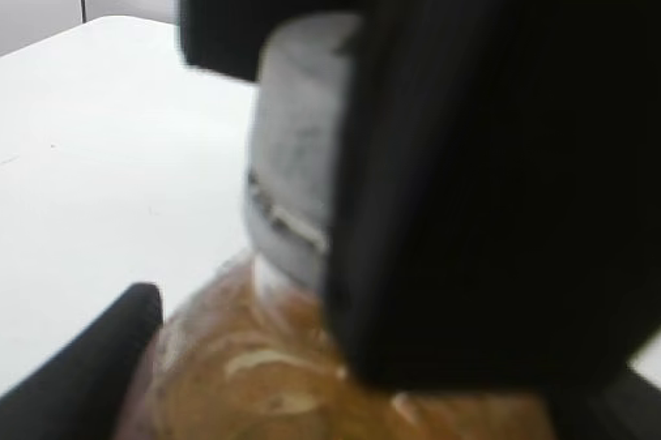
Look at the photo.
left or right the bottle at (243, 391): left
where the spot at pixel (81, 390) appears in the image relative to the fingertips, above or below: below
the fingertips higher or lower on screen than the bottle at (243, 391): higher
